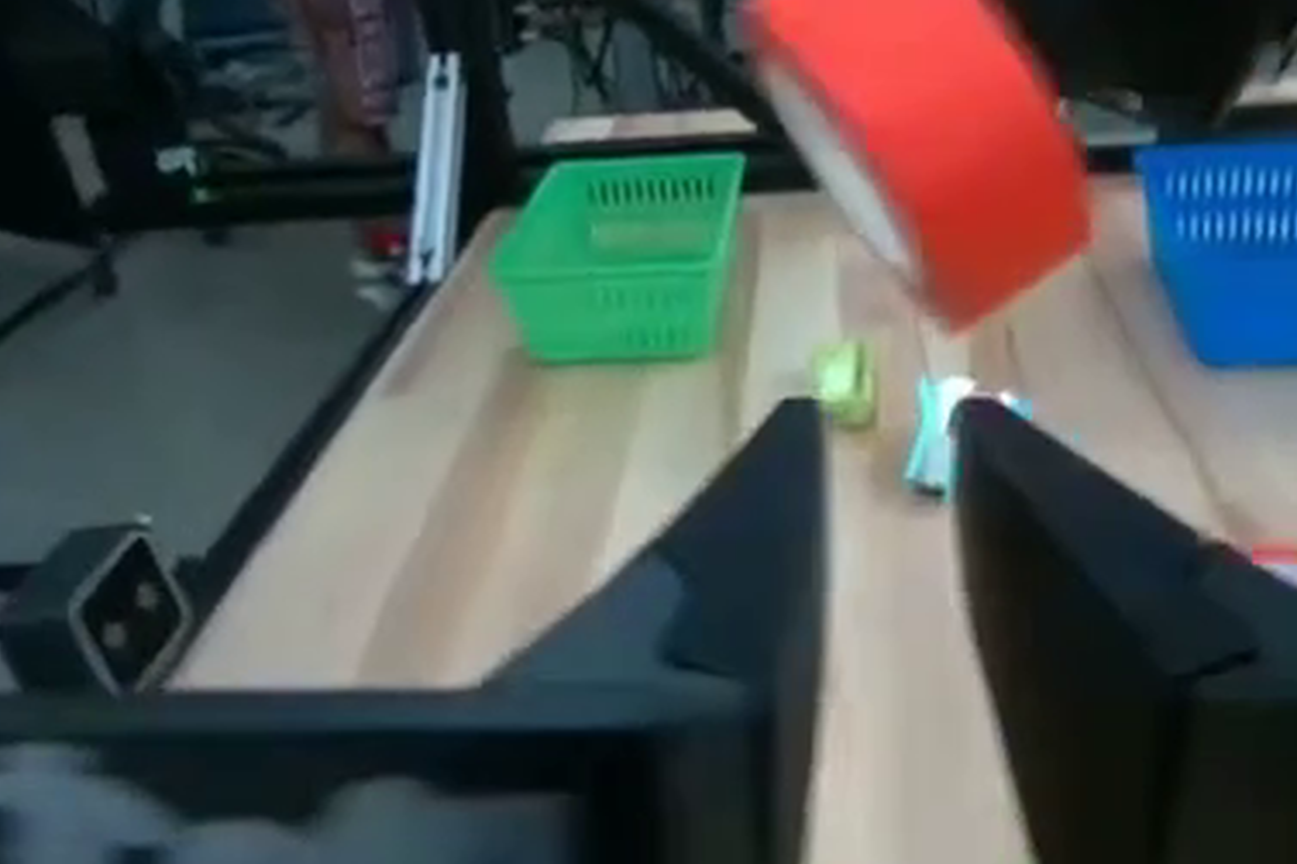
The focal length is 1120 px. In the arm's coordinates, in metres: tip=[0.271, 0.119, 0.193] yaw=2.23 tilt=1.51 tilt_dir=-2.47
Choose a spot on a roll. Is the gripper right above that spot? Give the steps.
Roll: at (913, 104)
Where the gripper would land: below the picture
Gap right in the picture ≈ 0.006 m
Gap up in the picture ≈ 0.051 m
Picture right, in the arm's axes = (cos(yaw), sin(yaw)) = (cos(2.23), sin(2.23)) = (-0.612, 0.790)
Picture up, in the arm's axes = (-sin(yaw), cos(yaw)) = (-0.790, -0.612)
Move = gap right × picture right + gap up × picture up = 0.006 × (-0.612, 0.790) + 0.051 × (-0.790, -0.612) = (-0.044, -0.026) m
Target = tip + move = (0.271, 0.119) + (-0.044, -0.026) = (0.227, 0.093) m
Length of the move = √((-0.044)² + (-0.026)²) = 0.051 m
Lined up (within 0.02 m)? 0.051 ≥ 0.02, so no
